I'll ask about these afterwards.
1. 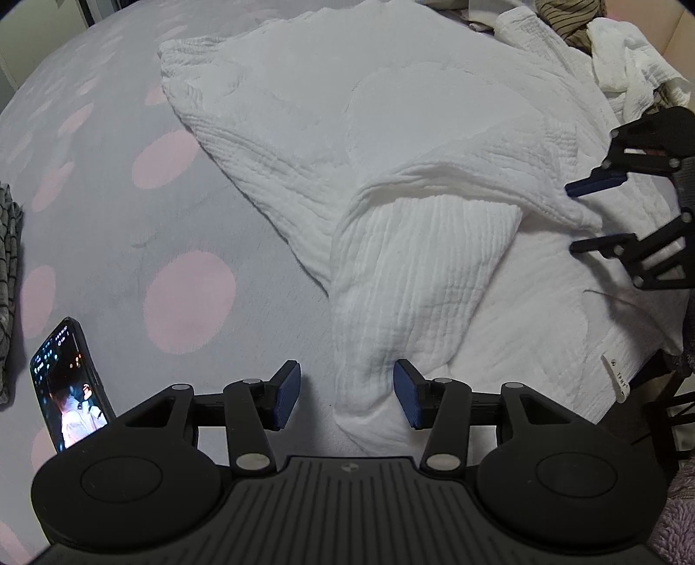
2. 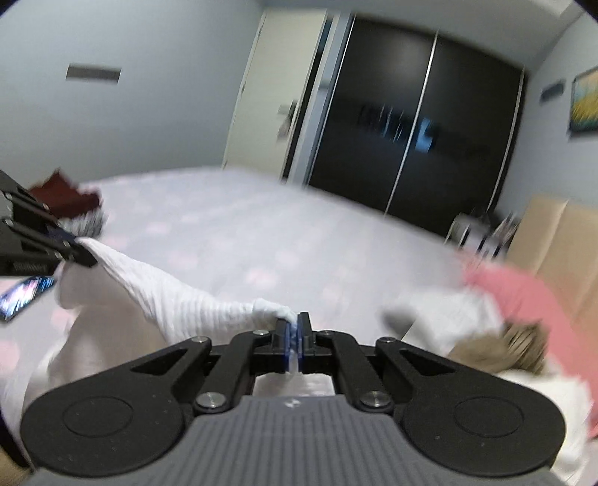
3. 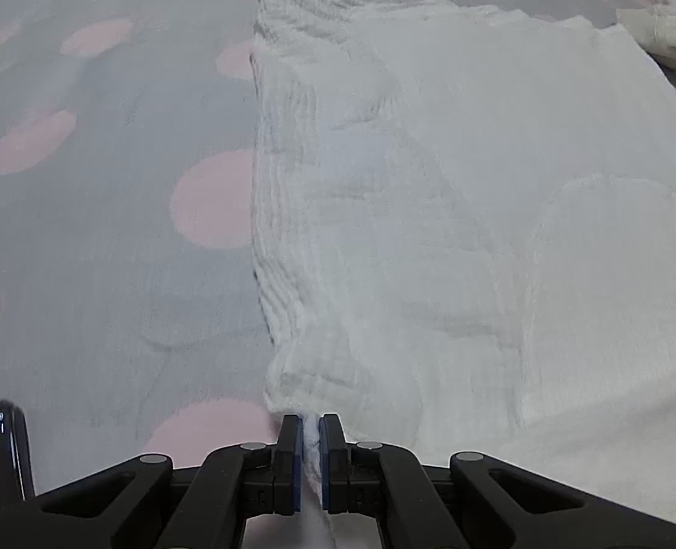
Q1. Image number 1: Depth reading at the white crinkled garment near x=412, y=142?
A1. Approximately 25 cm.

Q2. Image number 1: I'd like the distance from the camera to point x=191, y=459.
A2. Around 6 cm.

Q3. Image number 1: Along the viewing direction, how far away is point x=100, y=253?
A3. Roughly 21 cm from the viewpoint.

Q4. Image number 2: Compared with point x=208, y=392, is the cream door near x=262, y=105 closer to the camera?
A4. No

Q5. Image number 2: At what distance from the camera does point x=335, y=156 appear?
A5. 256 cm.

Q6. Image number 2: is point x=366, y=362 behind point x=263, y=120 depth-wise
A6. No

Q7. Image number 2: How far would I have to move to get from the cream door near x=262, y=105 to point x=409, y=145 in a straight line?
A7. 147 cm

